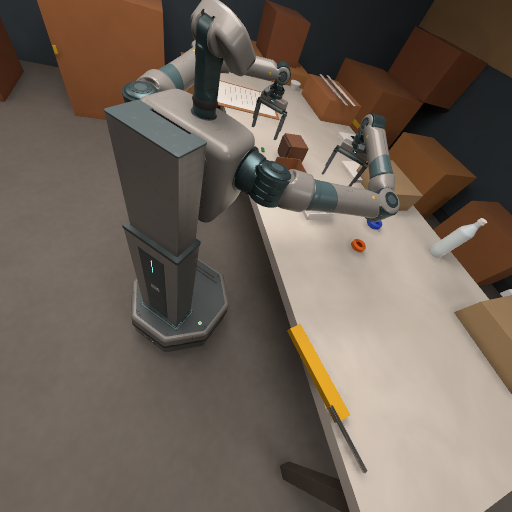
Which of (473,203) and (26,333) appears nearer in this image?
(26,333)

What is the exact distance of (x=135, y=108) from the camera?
529 mm

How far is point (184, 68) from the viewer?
82.6 cm

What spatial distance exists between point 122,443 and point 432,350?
5.049ft

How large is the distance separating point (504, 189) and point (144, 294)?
12.529ft

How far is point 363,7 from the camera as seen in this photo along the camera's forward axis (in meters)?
3.084

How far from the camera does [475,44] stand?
2.814 meters

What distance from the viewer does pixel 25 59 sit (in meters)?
2.740

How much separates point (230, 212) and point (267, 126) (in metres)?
0.816

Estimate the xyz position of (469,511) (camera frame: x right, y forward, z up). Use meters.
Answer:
(0.661, 0.720, -0.791)

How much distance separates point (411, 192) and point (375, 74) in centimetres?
262.2

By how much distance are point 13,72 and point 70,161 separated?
143.3 centimetres

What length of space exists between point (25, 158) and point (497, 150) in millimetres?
4808

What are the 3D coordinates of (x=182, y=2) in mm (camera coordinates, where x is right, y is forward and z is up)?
(-841, 2662, 2902)

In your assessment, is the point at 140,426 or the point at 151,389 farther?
the point at 151,389

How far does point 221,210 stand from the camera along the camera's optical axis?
2.434 ft

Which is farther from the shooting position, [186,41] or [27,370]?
[186,41]

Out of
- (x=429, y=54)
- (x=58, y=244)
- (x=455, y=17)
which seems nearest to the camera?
(x=58, y=244)

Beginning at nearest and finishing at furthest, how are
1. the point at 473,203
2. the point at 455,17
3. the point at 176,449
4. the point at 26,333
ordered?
1. the point at 176,449
2. the point at 26,333
3. the point at 473,203
4. the point at 455,17

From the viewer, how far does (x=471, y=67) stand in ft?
8.769

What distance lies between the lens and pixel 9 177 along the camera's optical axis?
1822 millimetres

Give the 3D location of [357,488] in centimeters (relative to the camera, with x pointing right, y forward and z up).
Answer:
(29.5, 67.6, -67.6)

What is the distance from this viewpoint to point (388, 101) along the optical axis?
2805mm
